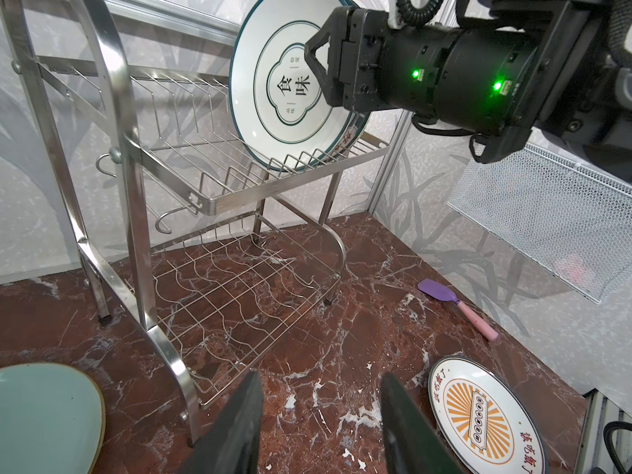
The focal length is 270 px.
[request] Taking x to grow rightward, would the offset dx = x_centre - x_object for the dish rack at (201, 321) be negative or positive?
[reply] positive
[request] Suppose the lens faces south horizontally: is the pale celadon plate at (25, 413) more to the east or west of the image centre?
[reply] east
